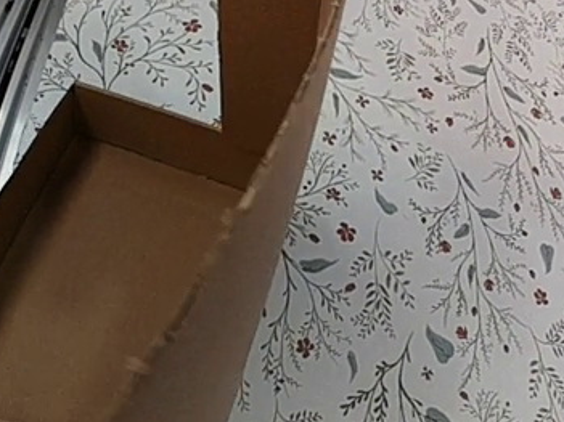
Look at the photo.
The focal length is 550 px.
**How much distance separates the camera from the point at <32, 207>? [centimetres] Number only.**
38

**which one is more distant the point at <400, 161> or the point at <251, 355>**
point at <400, 161>

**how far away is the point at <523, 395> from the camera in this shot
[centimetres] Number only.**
42

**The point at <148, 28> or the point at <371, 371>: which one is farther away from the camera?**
point at <148, 28>

